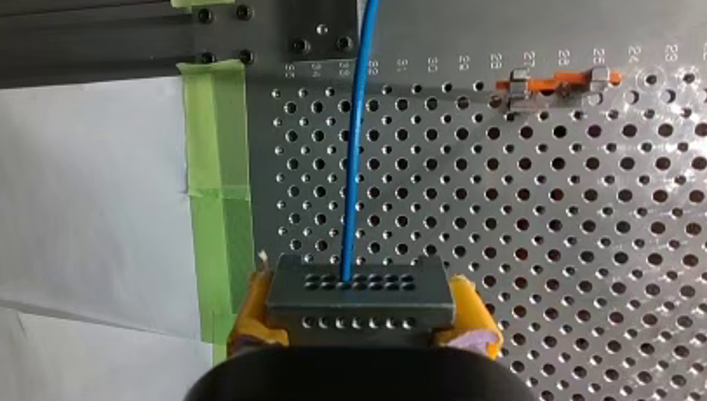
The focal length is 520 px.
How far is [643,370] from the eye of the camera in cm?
34.3

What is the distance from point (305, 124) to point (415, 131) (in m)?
0.080

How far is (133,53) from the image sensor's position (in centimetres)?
41.1

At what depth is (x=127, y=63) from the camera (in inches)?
16.27

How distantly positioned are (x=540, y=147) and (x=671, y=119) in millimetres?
75

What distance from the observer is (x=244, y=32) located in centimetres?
37.6

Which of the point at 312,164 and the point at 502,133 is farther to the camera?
the point at 312,164

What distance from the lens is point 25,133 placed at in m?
0.438

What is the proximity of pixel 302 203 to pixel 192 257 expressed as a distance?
104 mm

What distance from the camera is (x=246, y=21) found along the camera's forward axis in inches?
14.75

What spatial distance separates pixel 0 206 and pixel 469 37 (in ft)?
1.373

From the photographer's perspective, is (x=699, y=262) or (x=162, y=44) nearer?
(x=699, y=262)

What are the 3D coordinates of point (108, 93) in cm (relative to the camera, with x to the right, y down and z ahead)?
(-19.0, -8.3, 41.0)

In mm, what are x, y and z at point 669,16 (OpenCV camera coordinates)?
(185, -107, 311)

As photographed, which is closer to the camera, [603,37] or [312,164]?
[603,37]

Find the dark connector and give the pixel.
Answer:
[359,288]

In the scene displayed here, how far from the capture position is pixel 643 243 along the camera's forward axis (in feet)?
1.095

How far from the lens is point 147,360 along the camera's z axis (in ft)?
1.452
